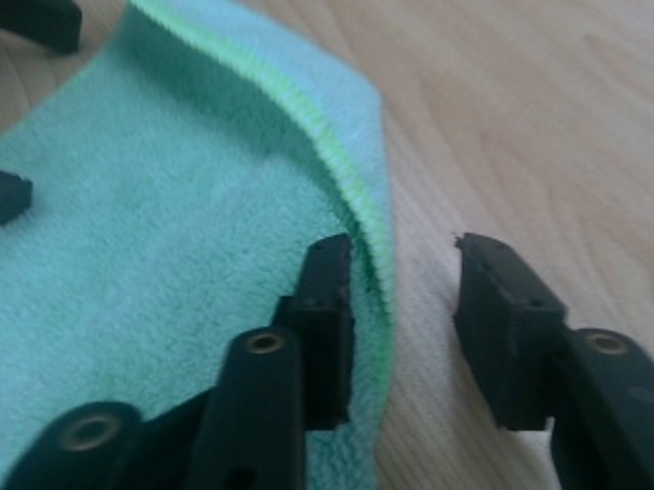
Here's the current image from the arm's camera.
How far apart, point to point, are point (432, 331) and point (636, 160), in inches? 3.1 in or so.
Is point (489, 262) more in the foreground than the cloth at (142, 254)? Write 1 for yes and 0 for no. 1
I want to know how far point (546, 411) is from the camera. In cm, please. 7.3 cm from the camera.
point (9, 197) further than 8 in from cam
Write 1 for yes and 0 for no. 0
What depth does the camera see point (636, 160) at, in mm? Around 121 mm.
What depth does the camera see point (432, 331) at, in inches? About 4.4 in from the camera.
